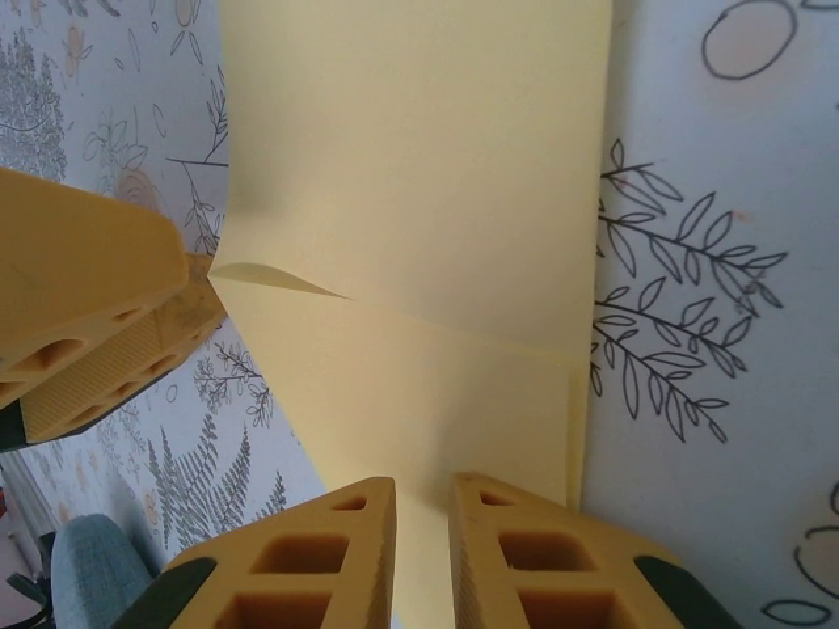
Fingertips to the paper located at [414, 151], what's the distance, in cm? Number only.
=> 6.2
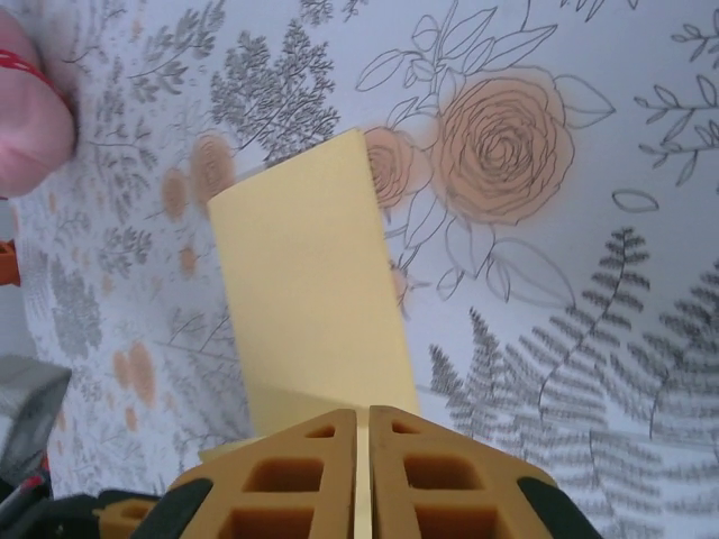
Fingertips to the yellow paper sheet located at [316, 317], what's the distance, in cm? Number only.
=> 8.5
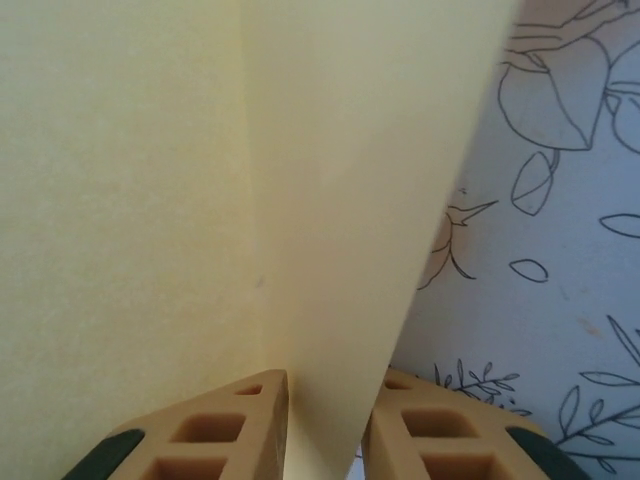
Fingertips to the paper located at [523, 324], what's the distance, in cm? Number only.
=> 4.7
